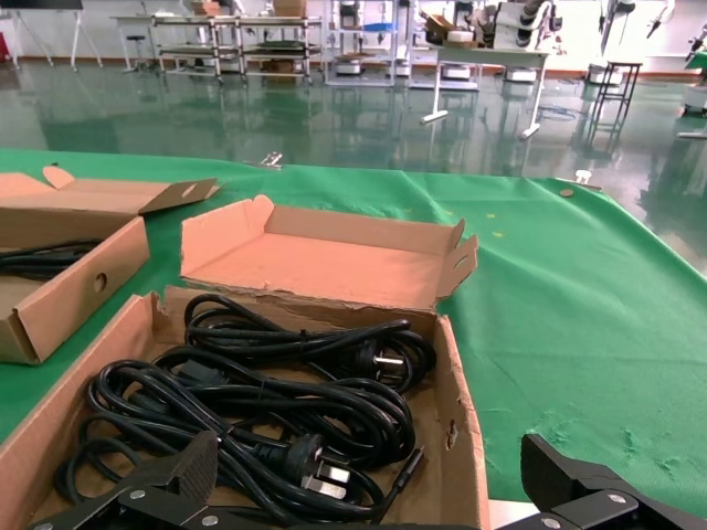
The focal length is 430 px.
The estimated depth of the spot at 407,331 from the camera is 320 mm.
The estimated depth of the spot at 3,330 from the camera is 320 mm.
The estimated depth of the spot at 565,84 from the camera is 4382 mm.
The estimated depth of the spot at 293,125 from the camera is 3421 mm.
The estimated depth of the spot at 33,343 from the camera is 332 mm.
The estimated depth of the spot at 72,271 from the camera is 365 mm.
